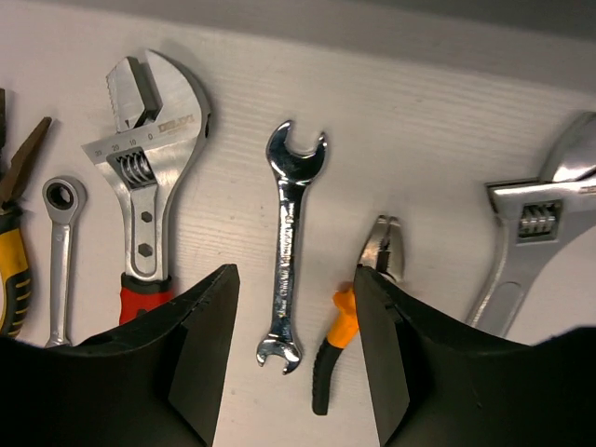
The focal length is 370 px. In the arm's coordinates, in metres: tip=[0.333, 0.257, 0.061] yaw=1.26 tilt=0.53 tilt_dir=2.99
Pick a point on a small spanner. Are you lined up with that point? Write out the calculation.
Small spanner: at (289, 248)
Spot straight below the gripper: (305, 225)
Offset right in the image ≈ -0.009 m
Offset up in the image ≈ -0.013 m
Image right, in the arm's axes = (cos(yaw), sin(yaw)) = (cos(1.26), sin(1.26)) = (0.306, 0.952)
Image up, in the arm's axes = (-sin(yaw), cos(yaw)) = (-0.952, 0.306)
Move = offset right × image right + offset up × image up = -0.009 × (0.306, 0.952) + (-0.013) × (-0.952, 0.306) = (0.010, -0.013) m
Goal = tip + move = (0.333, 0.257) + (0.010, -0.013) = (0.343, 0.244) m
Distance to move = √(0.010² + (-0.013)²) = 0.016 m
Lined up (within 0.02 m)? 0.016 < 0.02, so yes
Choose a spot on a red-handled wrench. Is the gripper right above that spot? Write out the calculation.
Red-handled wrench: at (149, 157)
Spot straight below the gripper: (305, 225)
Offset right in the image ≈ -0.077 m
Offset up in the image ≈ 0.039 m
Image right, in the arm's axes = (cos(yaw), sin(yaw)) = (cos(1.26), sin(1.26)) = (0.306, 0.952)
Image up, in the arm's axes = (-sin(yaw), cos(yaw)) = (-0.952, 0.306)
Move = offset right × image right + offset up × image up = -0.077 × (0.306, 0.952) + 0.039 × (-0.952, 0.306) = (-0.061, -0.061) m
Goal = tip + move = (0.333, 0.257) + (-0.061, -0.061) = (0.272, 0.196) m
Distance to move = √((-0.061)² + (-0.061)²) = 0.086 m
Lined up (within 0.02 m)? 0.086 ≥ 0.02, so no
